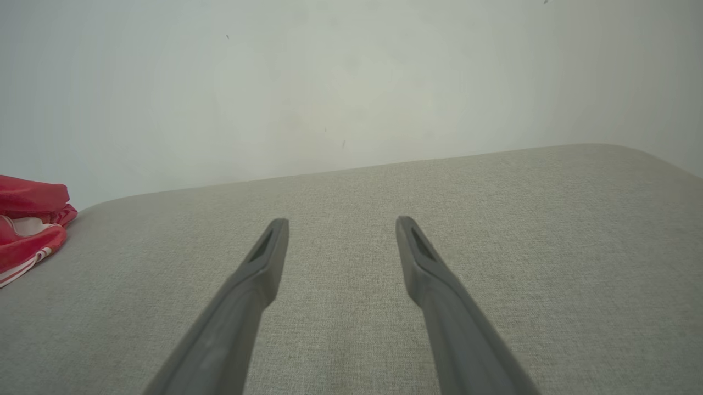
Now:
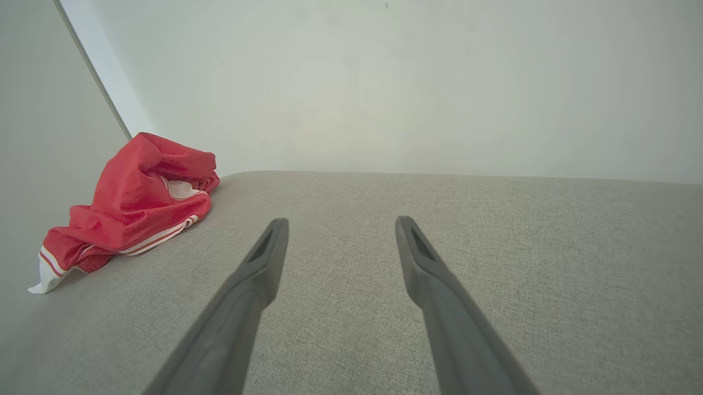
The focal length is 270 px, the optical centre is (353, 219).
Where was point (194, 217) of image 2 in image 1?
[47, 250]
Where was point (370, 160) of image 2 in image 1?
[242, 174]
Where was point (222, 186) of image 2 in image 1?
[80, 217]
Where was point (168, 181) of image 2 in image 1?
[12, 219]
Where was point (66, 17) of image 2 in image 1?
out of view
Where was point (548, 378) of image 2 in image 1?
[316, 291]
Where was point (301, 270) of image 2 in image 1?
[156, 270]
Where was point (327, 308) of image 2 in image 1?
[175, 291]
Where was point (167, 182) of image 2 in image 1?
[10, 220]
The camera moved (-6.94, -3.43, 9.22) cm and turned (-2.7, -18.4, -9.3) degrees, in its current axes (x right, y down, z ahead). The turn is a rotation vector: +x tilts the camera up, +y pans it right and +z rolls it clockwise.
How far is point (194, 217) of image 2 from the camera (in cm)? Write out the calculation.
In image 1: (47, 250)
Lens distortion: too large to triangulate
Estimated depth ≈ 38.7 cm
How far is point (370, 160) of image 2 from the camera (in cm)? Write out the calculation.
In image 1: (242, 174)
Lens distortion: small
Corrected for the turn = (242, 174) rotated by (2.7, 18.4, 9.3) degrees = (342, 155)
Disparity in x = 342 - 370 = -28 px
Pixels from centre = 342 - 353 = -11 px
Depth = (focal length × move right - pixels from centre × move ahead) / disparity = (270 × (-6.94) - (-11) × 9.22) / (-28) = (-1873.8 - (-101.42)) / (-28) = -1772.38 / (-28) = 63.3 cm
